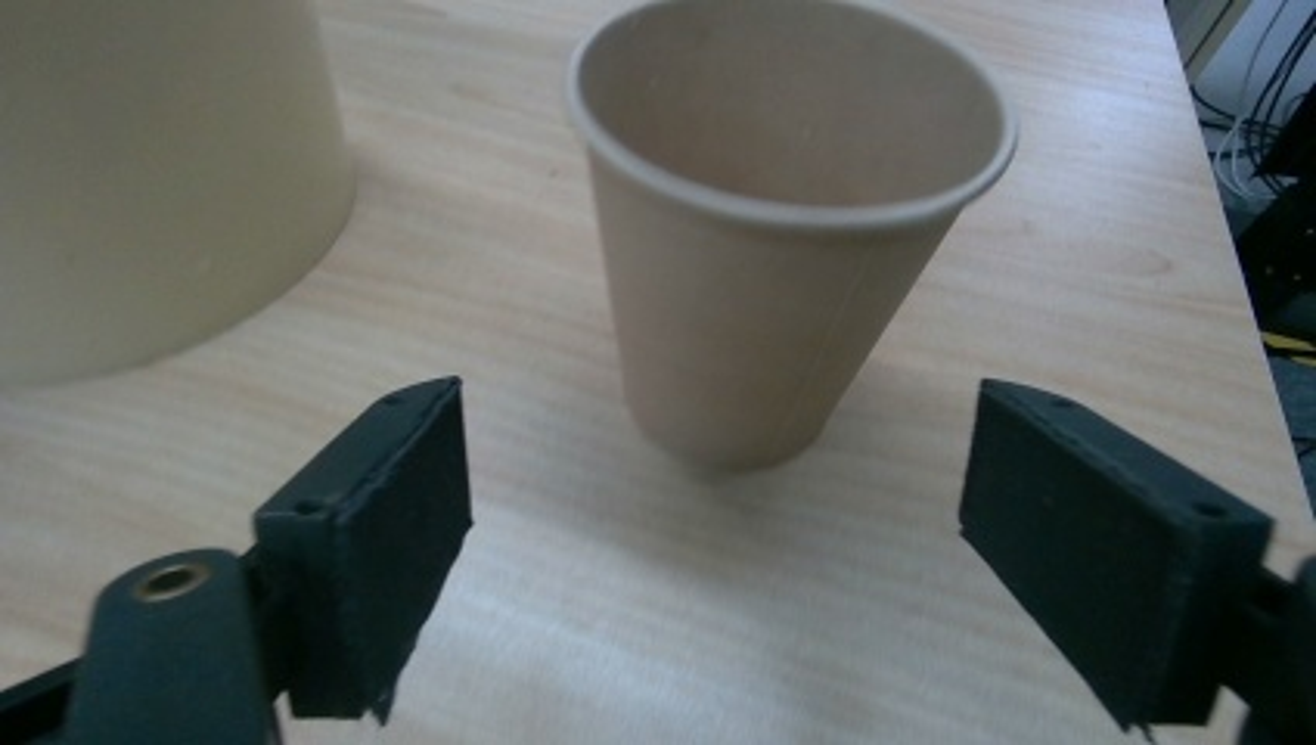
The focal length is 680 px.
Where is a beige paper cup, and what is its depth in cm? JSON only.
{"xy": [796, 128], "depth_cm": 15.0}
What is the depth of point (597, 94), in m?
0.12
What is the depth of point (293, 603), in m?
0.06
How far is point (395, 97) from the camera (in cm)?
25.3
